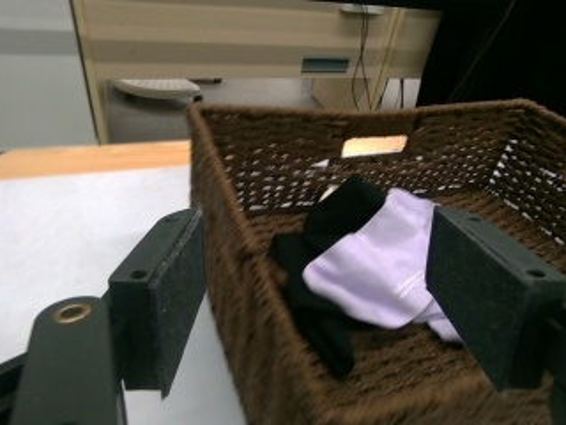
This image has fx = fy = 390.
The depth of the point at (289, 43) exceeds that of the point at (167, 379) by 146.8 cm.
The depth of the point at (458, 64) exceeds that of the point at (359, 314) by 129.2 cm.
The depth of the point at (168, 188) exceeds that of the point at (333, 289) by 12.6 cm.
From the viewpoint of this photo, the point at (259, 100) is 223.6 cm away.
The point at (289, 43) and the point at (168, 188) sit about 130.7 cm from each other.
